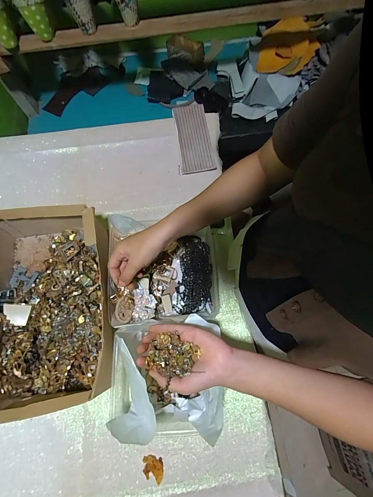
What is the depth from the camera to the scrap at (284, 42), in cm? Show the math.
Opposite edges: (259, 46), (320, 46)
Actual size across the view ≈ 18.3 cm
Apparent size = 320 - 259 = 61 px
Focal length ≈ 250 px
Depth = focal length · actual size / apparent size = 250 · 18.3 / 61 = 75.0 cm
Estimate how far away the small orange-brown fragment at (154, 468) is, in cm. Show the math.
Opposite edges: (159, 457), (159, 485)
Actual size across the view ≈ 4.7 cm
Apparent size = 485 - 457 = 28 px
Depth = focal length · actual size / apparent size = 250 · 4.7 / 28 = 42.0 cm
